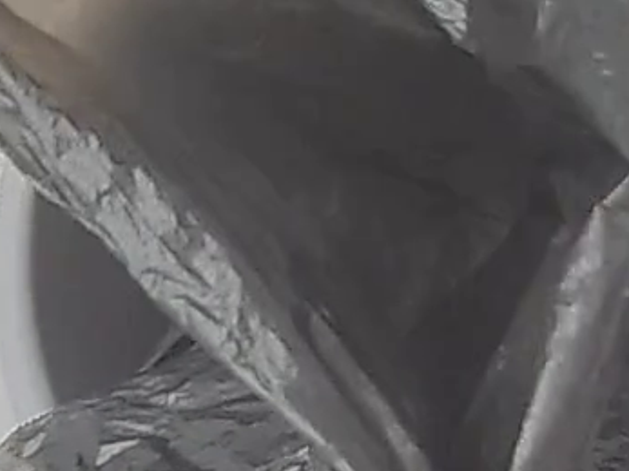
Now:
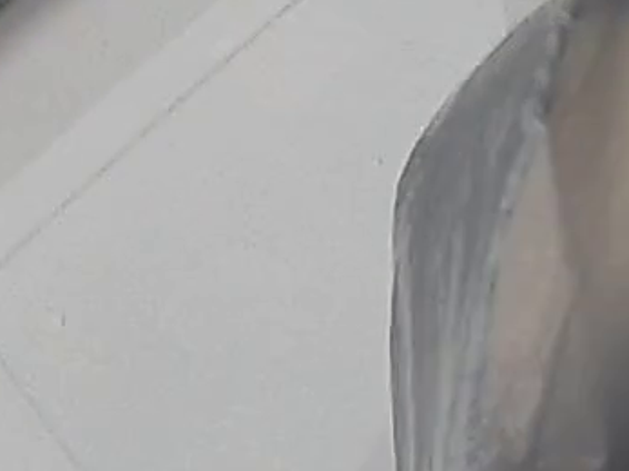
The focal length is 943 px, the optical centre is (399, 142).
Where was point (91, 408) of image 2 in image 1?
out of view
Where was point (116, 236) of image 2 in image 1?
out of view
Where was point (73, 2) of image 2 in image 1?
out of view
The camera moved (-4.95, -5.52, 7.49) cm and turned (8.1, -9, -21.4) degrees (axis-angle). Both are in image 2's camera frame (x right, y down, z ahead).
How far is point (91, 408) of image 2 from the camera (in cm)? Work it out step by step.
Same point in image 1: out of view, so can't triangulate
Depth by eye ≈ 41.1 cm
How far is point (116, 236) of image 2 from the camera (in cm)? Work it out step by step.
Same point in image 1: out of view, so can't triangulate
Depth by eye ≈ 45.0 cm
